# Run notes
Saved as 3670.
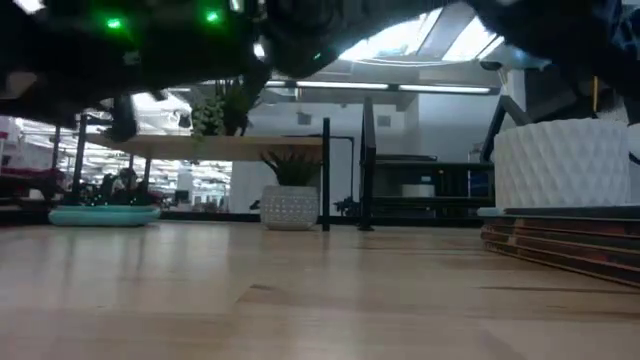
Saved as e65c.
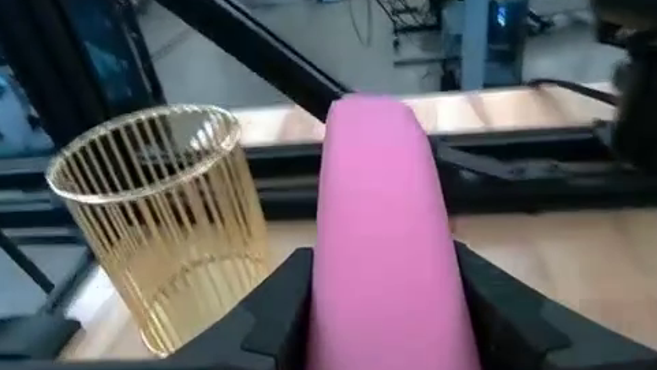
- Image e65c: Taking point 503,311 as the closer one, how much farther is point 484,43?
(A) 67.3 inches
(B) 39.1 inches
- (A)
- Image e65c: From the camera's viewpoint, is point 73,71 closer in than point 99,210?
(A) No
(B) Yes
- (A)
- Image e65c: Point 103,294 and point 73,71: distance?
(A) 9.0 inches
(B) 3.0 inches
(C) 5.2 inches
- (C)
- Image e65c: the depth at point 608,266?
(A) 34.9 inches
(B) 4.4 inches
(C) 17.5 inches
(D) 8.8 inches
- (D)
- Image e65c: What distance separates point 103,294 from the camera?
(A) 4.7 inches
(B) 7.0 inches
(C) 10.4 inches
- (C)
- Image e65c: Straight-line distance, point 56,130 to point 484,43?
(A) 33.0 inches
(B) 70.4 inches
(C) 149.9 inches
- (B)
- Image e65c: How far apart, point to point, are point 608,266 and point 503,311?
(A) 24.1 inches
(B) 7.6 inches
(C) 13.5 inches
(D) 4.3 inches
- (B)
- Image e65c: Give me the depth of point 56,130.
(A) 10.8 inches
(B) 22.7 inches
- (A)
